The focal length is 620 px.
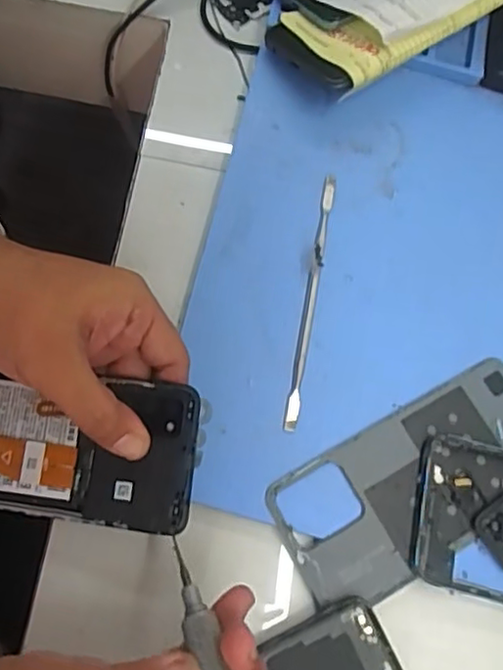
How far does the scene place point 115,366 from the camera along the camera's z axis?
1.066 feet

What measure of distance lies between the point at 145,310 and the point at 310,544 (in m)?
0.150

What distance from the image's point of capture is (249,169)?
0.386 m

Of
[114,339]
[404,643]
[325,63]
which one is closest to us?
[114,339]

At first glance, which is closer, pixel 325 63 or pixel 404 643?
pixel 404 643

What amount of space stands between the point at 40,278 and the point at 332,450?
181 mm

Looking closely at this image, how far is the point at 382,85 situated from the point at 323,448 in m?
0.239

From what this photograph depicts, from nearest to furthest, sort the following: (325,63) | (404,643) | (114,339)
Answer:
1. (114,339)
2. (404,643)
3. (325,63)

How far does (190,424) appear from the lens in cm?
31.7

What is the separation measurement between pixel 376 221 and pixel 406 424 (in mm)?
122

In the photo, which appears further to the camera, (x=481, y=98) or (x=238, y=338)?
(x=481, y=98)

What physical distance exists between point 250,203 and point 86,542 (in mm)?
213

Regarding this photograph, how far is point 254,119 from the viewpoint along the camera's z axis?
394mm

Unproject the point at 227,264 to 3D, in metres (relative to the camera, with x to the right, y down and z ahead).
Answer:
(-0.016, -0.043, 0.366)

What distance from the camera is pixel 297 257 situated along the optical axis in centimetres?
37.2

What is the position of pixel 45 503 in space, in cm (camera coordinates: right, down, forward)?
(-10.5, 8.3, 31.1)

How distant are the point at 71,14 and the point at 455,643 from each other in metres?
0.451

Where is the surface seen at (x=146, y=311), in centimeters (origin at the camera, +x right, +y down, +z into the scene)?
(-5.4, -1.3, 30.5)

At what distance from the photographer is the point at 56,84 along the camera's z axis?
487 millimetres

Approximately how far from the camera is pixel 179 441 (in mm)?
314

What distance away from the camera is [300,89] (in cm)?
39.2

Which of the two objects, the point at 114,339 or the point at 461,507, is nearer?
the point at 114,339

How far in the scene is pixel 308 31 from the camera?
0.389m
